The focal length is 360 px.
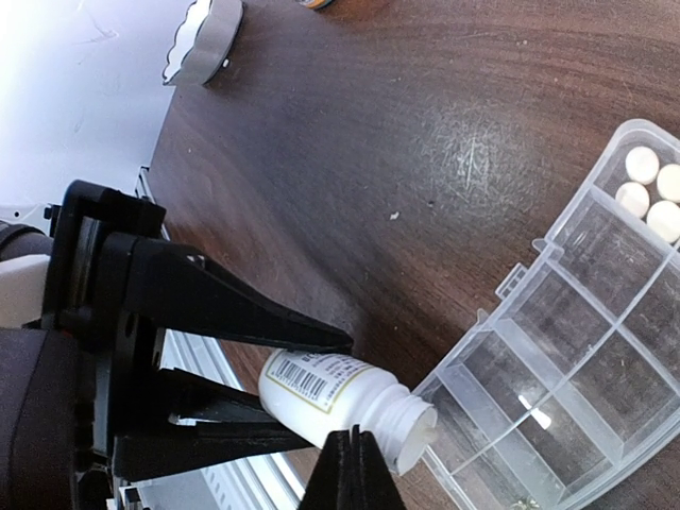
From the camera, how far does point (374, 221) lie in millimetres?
163

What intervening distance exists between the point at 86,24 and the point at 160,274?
0.601 metres

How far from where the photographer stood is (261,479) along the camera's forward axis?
20.6 centimetres

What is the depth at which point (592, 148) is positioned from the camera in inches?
3.79

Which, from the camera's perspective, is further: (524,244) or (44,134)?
(44,134)

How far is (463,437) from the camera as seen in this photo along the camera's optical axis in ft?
0.377

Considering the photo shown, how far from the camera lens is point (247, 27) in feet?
1.042

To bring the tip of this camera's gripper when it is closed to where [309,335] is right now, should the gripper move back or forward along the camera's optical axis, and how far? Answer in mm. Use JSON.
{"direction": "forward", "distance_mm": 22}

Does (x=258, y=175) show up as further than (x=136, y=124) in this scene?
No

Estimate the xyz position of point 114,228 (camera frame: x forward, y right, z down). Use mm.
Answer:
(96, -72, -7)

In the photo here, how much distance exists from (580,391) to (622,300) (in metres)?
0.030

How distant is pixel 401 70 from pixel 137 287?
0.149m

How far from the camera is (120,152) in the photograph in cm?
53.9

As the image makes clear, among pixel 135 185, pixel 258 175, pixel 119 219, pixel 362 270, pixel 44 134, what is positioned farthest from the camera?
pixel 135 185

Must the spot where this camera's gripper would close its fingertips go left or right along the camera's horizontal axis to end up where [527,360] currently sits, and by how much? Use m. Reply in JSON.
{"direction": "right", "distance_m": 0.058}

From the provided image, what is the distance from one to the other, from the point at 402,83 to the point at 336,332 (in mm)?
119

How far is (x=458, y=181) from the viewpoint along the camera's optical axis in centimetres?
13.3

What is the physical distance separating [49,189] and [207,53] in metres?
0.435

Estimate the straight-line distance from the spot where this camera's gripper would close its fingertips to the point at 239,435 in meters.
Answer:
0.039

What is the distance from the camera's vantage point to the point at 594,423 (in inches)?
3.27

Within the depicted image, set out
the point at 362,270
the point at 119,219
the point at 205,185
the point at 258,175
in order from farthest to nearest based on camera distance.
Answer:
the point at 205,185, the point at 258,175, the point at 362,270, the point at 119,219

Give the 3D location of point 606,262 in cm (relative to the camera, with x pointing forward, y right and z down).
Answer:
(8.9, 7.9, 0.3)

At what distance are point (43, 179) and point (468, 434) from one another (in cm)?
71.3

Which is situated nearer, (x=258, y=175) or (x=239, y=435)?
(x=239, y=435)

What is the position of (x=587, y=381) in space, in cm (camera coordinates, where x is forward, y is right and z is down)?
(8.8, 7.4, 4.0)

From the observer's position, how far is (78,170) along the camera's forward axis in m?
0.509

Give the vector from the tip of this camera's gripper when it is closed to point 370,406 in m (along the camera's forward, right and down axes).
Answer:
(0.004, 0.005, -0.011)
